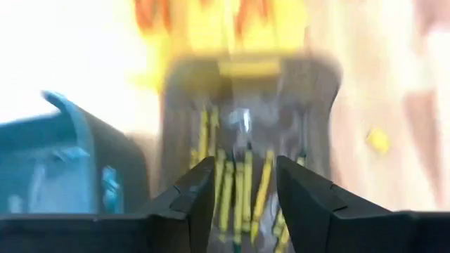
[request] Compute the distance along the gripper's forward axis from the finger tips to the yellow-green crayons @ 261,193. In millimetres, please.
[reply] 99 millimeters
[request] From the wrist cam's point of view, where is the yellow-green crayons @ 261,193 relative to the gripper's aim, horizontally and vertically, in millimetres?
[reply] right: 26 millimeters, down: 87 millimeters
